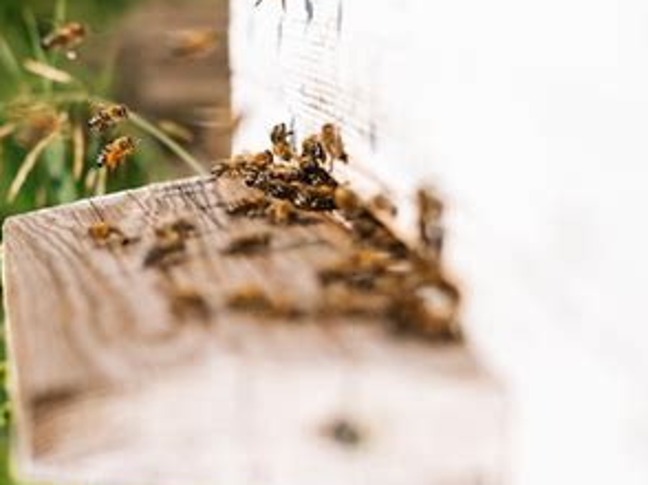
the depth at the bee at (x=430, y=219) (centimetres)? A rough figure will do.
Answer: 39 centimetres
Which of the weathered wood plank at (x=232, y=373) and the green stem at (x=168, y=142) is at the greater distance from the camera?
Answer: the green stem
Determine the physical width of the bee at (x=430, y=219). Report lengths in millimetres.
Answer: 5 millimetres
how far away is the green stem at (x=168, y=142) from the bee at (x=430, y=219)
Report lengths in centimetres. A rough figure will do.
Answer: 17 centimetres
